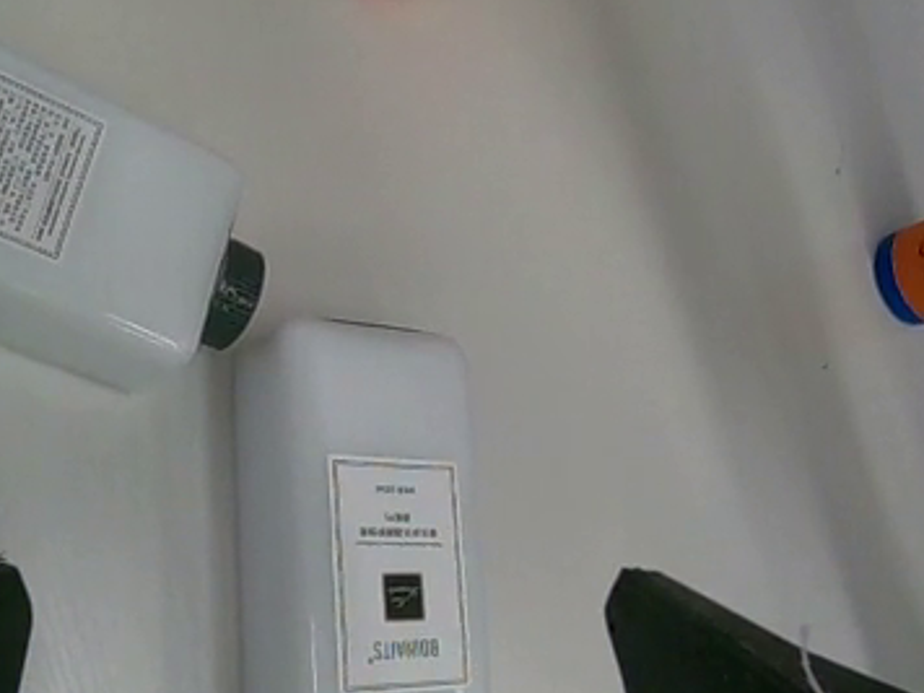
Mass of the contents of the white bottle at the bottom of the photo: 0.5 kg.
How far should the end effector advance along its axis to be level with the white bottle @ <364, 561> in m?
0.101 metres

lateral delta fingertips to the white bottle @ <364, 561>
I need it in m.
0.010 metres to the right

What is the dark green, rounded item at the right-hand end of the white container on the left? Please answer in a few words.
A bottle cap

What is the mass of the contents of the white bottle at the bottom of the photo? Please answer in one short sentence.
The contents of the bottle have a mass of 0.5 kg.

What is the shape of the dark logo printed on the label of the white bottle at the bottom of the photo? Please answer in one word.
Square

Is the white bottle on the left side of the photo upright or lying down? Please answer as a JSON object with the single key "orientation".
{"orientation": "lying down"}

